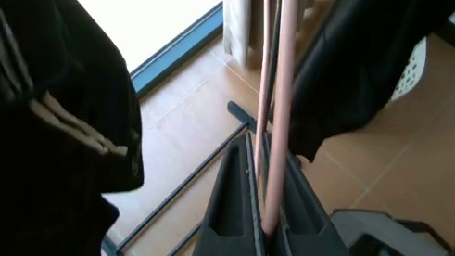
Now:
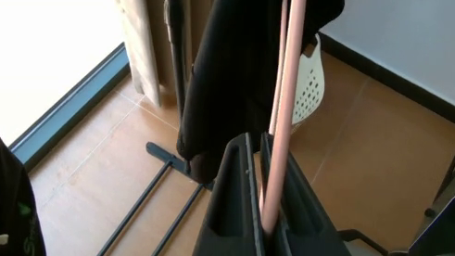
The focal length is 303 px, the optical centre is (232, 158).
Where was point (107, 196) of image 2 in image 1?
[187, 144]
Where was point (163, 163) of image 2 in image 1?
[240, 123]
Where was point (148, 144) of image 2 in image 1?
[230, 103]
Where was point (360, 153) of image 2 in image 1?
[448, 148]
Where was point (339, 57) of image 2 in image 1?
[448, 38]
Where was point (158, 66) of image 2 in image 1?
[252, 28]
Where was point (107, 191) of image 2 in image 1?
[188, 140]
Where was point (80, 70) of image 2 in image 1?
[179, 24]
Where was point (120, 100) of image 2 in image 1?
[210, 58]
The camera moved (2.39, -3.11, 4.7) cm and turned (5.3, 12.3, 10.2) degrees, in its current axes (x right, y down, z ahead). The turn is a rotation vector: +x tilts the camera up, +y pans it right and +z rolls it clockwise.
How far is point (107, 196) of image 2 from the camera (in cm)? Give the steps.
Same point in image 1: (187, 144)
Lens distortion: small
With the camera's turn undone = (187, 144) rotated by (-5.3, -12.3, -10.2) degrees = (118, 187)
Disparity in x = 118 - 107 = 11 px
Pixels from centre = 118 - 232 = -114 px
Depth = (focal length * move right - pixels from centre * move ahead) / disparity = (303 * 2.39 - (-114) * 4.7) / 11 = (724.17 - (-535.8)) / 11 = 1259.97 / 11 = 114.5 cm
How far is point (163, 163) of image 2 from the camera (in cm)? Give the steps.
Same point in image 1: (240, 123)
Lens distortion: small
With the camera's turn undone = (240, 123) rotated by (-5.3, -12.3, -10.2) degrees = (171, 156)
Disparity in x = 171 - 163 = 8 px, too small to triangulate
Estimated depth ≈ 119.2 cm
